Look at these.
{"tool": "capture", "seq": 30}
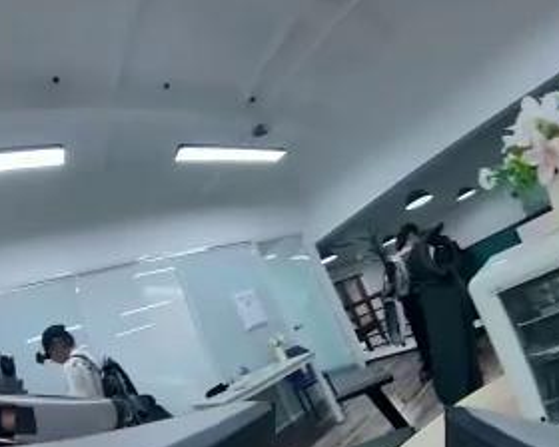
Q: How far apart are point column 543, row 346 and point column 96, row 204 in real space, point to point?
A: Best guess: 4.10 m.
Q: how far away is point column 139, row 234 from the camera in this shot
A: It's about 3.59 m away.
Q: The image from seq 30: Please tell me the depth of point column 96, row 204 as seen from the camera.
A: 3.50 m or so.
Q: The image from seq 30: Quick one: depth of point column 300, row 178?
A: Point column 300, row 178 sits about 4.84 m away.
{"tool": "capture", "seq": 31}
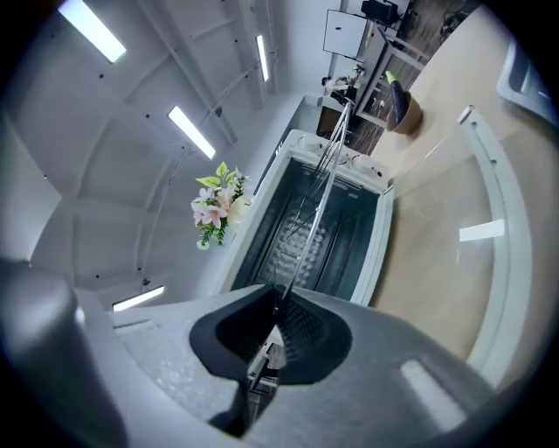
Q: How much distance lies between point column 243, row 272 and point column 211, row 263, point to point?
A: Straight line: 3.52 m.
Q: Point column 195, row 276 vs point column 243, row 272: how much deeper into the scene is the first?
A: It's 2.94 m deeper.
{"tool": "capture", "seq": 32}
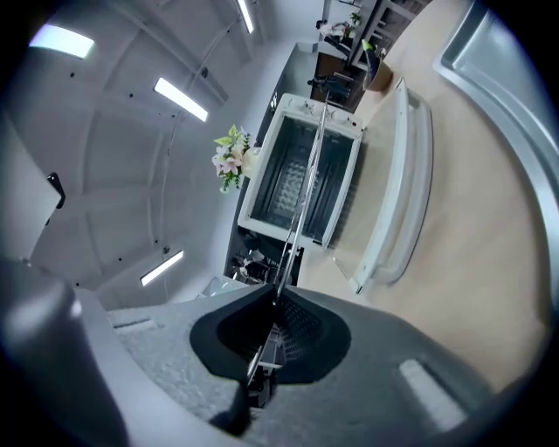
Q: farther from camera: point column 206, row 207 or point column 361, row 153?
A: Point column 206, row 207 is deeper.
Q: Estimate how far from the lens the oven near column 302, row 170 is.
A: Maybe 0.38 m.
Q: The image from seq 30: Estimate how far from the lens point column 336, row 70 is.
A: 3.58 m from the camera.
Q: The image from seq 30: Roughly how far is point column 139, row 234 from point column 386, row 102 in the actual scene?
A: ~3.36 m
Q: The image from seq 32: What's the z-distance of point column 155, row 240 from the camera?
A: Approximately 2.42 m.
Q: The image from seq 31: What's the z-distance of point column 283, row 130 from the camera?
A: Depth: 3.47 m.
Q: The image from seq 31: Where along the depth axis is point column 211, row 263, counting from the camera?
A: About 3.18 m from the camera.
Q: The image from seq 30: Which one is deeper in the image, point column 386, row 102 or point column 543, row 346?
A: That's point column 386, row 102.
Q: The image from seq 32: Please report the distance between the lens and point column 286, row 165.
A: Looks like 0.38 m.
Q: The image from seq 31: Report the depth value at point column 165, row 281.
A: I'd estimate 2.94 m.
